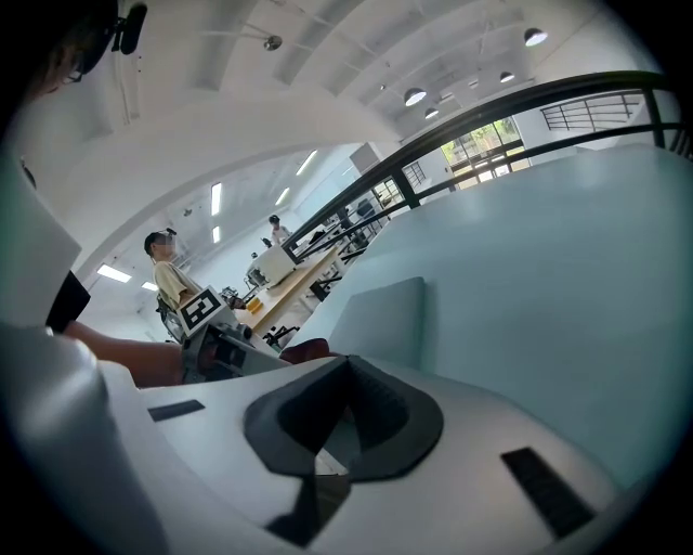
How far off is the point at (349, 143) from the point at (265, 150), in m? Approximately 2.184 m.
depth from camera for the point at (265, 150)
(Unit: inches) Depth: 69.1 in.
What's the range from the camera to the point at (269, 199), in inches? The depth is 203.2 in.
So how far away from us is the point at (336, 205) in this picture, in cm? Somewhere near 99.8 cm.
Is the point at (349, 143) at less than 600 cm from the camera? yes
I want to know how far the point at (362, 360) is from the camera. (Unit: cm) 9.9 cm or so.
